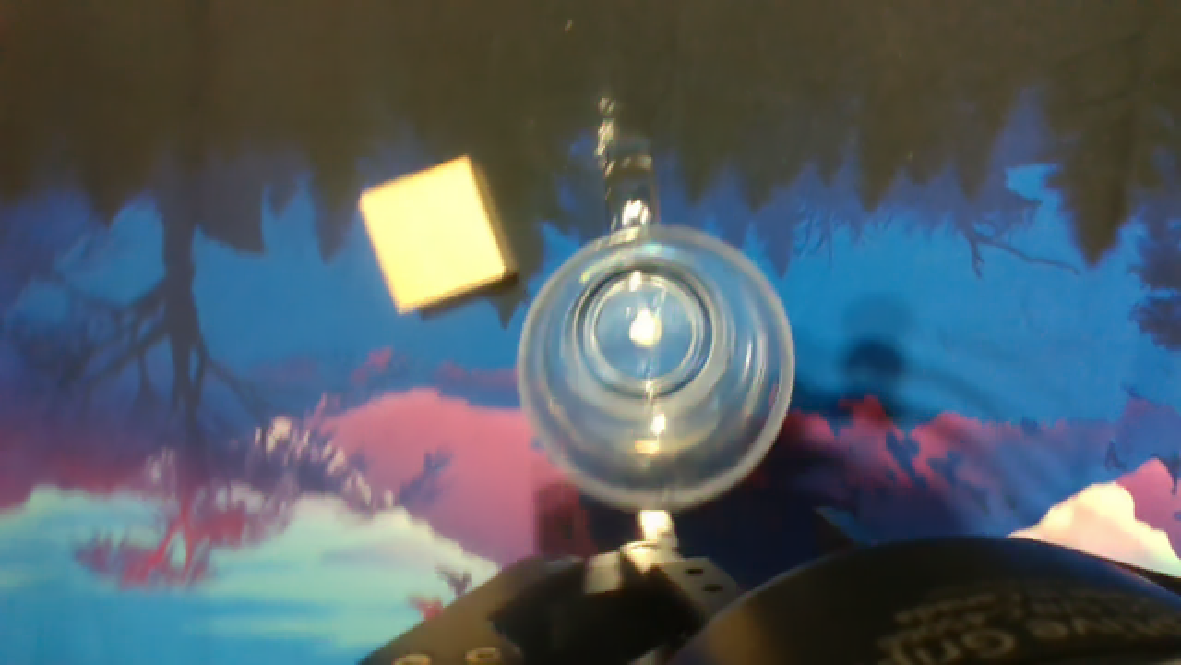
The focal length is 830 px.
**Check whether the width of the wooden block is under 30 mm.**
No.

